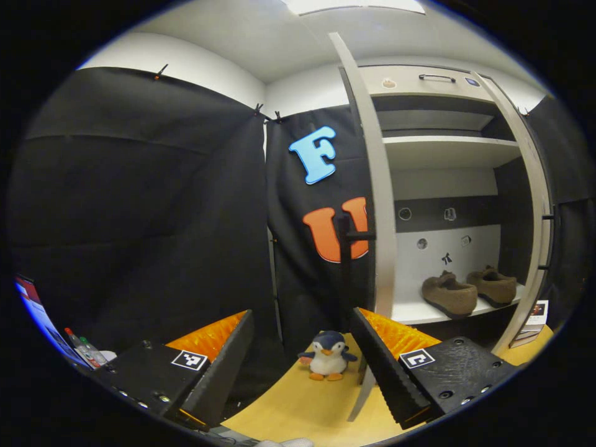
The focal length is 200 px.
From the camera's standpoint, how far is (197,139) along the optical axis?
0.651m

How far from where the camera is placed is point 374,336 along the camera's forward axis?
0.095 meters

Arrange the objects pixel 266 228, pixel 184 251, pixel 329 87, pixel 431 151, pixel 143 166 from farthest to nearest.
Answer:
pixel 329 87
pixel 266 228
pixel 184 251
pixel 143 166
pixel 431 151

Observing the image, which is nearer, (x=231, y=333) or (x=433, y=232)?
(x=231, y=333)

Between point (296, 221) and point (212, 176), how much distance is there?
1.559 feet

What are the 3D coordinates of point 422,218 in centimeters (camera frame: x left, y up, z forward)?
(-41.3, 2.2, 56.6)

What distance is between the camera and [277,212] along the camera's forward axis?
100.5 cm

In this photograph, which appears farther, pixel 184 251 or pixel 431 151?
pixel 184 251

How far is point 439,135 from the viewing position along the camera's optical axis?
19.97 inches

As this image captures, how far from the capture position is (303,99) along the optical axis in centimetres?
136.9

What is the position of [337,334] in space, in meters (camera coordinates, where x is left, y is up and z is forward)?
(-0.124, -0.408, 0.540)

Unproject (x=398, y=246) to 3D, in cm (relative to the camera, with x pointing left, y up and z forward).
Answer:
(-33.7, -8.8, 59.8)

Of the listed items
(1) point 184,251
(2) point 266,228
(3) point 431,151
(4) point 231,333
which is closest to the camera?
(4) point 231,333

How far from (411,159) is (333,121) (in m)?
0.670

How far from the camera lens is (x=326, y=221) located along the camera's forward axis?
952 mm

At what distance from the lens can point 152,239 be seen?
50.6 cm

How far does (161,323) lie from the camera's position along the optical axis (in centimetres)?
46.6

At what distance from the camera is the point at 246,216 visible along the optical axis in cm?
88.0

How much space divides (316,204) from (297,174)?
8.23 inches

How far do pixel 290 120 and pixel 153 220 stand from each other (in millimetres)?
955

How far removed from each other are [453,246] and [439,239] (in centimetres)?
6.5

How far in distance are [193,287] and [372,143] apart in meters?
0.728

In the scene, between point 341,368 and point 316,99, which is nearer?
point 341,368
